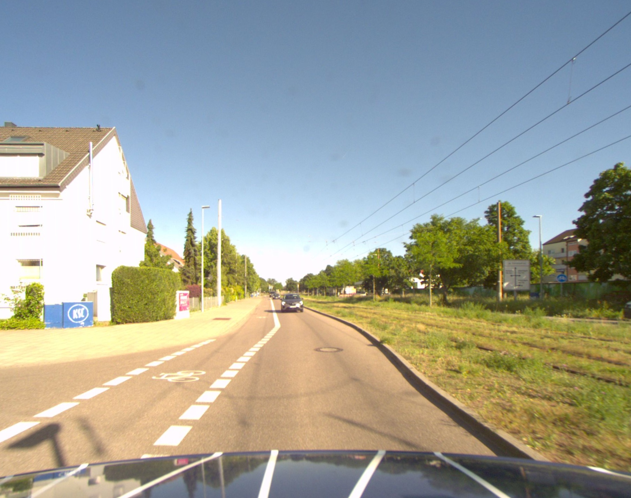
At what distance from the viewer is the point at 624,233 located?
2586cm

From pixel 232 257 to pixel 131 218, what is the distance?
30292mm

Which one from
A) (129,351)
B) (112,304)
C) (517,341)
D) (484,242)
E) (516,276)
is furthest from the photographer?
(484,242)

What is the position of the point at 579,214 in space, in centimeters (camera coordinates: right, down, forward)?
(2133, -251, 2993)

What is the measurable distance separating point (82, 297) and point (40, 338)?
25.0 ft

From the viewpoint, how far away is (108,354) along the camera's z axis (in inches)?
318

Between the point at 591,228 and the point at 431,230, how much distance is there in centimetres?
1337

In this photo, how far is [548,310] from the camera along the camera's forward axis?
23933 mm

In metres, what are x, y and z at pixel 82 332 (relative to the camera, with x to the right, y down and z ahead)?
(-9.39, 3.29, 11.30)

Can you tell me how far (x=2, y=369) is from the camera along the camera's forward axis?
6190 millimetres

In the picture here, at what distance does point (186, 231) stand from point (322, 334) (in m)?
31.1

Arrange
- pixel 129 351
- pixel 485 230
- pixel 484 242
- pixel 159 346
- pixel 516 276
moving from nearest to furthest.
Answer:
pixel 129 351
pixel 159 346
pixel 516 276
pixel 484 242
pixel 485 230

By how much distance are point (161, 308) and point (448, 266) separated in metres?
19.5

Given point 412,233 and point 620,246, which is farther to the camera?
point 412,233

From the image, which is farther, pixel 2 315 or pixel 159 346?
pixel 2 315

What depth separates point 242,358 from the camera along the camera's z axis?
7.74 m

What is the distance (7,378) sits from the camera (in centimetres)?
554

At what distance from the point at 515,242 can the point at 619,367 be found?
35.3 m

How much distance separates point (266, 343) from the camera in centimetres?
1014

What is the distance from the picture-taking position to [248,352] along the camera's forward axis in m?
8.58

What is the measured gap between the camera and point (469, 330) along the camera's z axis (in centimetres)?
1544

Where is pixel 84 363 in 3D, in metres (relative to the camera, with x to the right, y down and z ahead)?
(-5.85, 2.85, 6.97)

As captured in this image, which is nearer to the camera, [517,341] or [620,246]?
[517,341]
